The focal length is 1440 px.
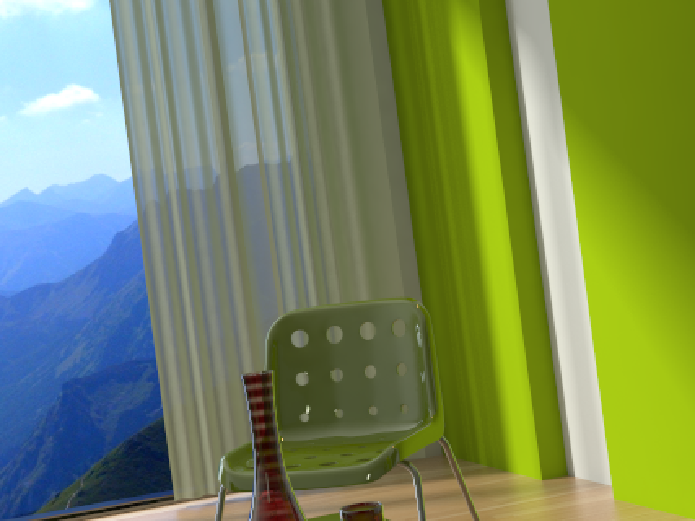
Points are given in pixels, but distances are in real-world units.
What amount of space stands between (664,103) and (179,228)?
209cm

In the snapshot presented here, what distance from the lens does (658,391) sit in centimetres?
426

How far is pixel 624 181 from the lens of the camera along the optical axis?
14.1 ft

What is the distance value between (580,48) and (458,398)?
1.75 m

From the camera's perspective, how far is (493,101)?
5.05 m

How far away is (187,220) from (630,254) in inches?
73.5

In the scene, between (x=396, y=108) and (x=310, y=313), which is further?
(x=396, y=108)

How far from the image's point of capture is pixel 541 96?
4922 mm

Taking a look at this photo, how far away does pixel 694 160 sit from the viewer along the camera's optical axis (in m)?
3.93

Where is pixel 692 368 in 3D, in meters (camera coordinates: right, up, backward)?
(0.96, -0.30, -4.07)

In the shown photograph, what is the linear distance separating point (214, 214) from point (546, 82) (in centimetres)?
140

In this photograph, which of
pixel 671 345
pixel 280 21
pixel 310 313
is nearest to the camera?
pixel 310 313

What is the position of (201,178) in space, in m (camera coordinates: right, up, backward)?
(-0.56, 0.31, -5.47)

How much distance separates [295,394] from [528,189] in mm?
1648

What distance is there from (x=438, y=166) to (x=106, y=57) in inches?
255

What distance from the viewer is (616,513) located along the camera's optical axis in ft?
14.4

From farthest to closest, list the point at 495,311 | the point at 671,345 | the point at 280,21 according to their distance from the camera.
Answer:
the point at 280,21 → the point at 495,311 → the point at 671,345

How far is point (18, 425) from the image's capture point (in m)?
11.4

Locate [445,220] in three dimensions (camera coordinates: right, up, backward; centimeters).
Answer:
(37, 15, -557)

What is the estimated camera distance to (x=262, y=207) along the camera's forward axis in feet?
18.2

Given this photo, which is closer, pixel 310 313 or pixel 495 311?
pixel 310 313

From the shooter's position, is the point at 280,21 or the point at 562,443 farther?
the point at 280,21

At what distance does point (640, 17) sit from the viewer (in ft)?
13.4
